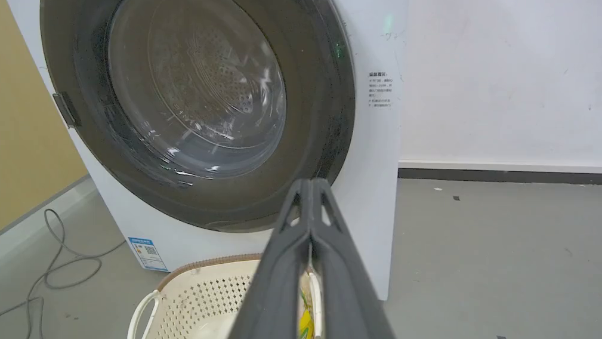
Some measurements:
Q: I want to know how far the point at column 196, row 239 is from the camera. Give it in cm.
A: Approximately 63.5 centimeters
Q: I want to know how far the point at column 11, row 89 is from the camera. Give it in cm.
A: Approximately 89.9 centimeters
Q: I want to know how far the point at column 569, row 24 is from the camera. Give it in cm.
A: Approximately 69.1 centimeters
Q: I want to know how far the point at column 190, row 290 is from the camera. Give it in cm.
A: Approximately 59.2 centimeters
